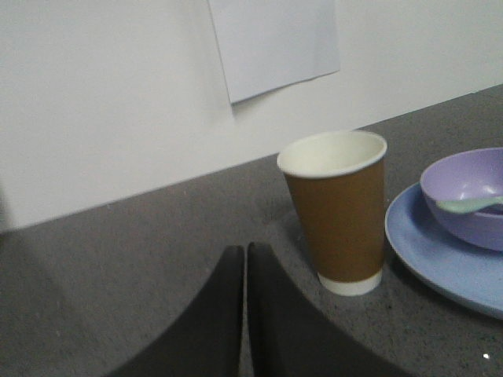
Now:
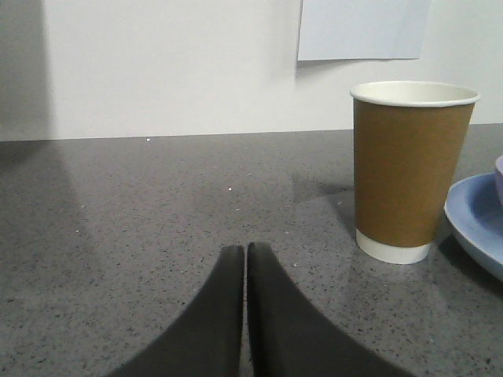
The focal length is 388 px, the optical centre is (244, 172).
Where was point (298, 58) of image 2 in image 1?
[230, 100]
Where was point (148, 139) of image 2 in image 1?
[108, 206]
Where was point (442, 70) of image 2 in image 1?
[361, 76]
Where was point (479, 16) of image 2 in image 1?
[382, 21]
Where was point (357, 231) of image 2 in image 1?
[318, 273]
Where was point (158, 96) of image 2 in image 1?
[108, 163]
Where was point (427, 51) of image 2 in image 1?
[344, 63]
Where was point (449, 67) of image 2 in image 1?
[367, 72]
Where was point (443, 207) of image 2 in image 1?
[383, 237]
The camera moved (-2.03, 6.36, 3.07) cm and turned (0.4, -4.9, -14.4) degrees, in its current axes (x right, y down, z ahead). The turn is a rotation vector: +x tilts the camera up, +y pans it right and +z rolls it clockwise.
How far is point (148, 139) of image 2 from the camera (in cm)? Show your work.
Same point in image 1: (108, 206)
Lens distortion: small
With the camera's turn undone = (108, 206) rotated by (-0.4, 4.9, 14.4) degrees = (140, 178)
Disparity in y = 178 - 139 = 39 px
Pixels from centre = 178 - 172 = 6 px
Depth = (focal length × move down - pixels from centre × move ahead) / disparity = (388 × 6.36 - 6 × 3.07) / 39 = (2467.68 - 18.42) / 39 = 2449.26 / 39 = 62.8 cm
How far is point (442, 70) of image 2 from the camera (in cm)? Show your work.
Same point in image 1: (361, 76)
Lens distortion: small
With the camera's turn undone = (361, 76) rotated by (-0.4, 4.9, 14.4) degrees = (419, 113)
Disparity in y = 113 - 70 = 43 px
Pixels from centre = 113 - 172 = -59 px
Depth = (focal length × move down - pixels from centre × move ahead) / disparity = (388 × 6.36 - (-59) × 3.07) / 43 = (2467.68 - (-181.13)) / 43 = 2648.81 / 43 = 61.6 cm
